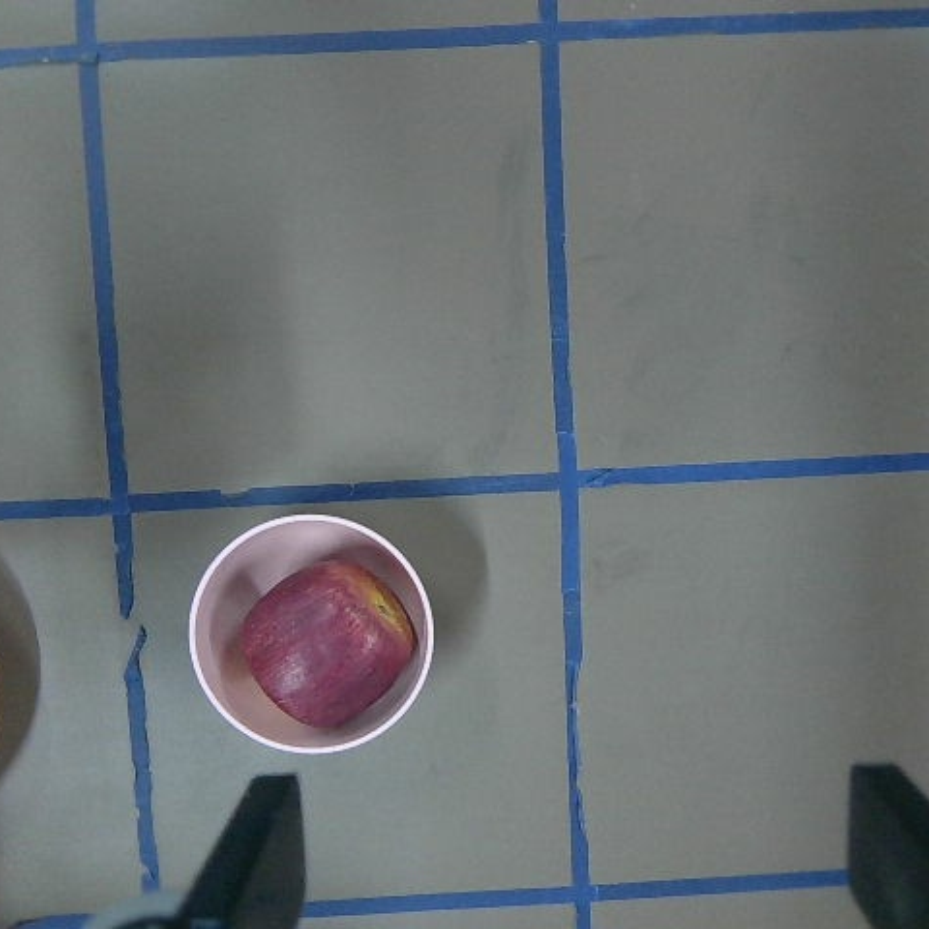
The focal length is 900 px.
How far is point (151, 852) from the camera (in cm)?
51.0
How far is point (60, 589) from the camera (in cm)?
49.5
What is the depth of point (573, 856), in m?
0.515
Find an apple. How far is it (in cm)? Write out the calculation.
Pixel: (326, 643)
Edges: (269, 699), (384, 584)
Apparent span = √((384 − 269)² + (699 − 584)²) = 163 px
True span ≈ 8.1 cm
Depth = focal length × true span ÷ apparent span = 900 × 8.1 ÷ 163 = 44.7 cm
